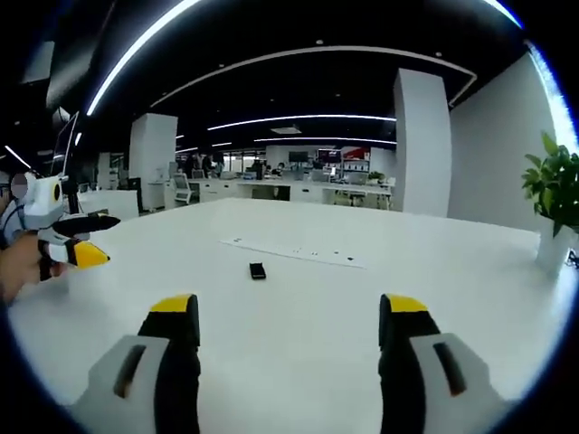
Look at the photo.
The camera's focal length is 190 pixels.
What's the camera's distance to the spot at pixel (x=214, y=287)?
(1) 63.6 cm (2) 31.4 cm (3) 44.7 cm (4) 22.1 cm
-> (4) 22.1 cm
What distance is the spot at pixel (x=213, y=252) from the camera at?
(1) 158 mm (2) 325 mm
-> (2) 325 mm
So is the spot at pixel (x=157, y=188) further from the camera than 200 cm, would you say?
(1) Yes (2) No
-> (1) Yes
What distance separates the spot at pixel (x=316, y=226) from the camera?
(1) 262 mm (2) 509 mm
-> (2) 509 mm
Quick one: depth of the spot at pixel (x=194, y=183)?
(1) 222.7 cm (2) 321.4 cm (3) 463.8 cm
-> (2) 321.4 cm
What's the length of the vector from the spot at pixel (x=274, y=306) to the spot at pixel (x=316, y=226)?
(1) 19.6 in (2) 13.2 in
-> (2) 13.2 in
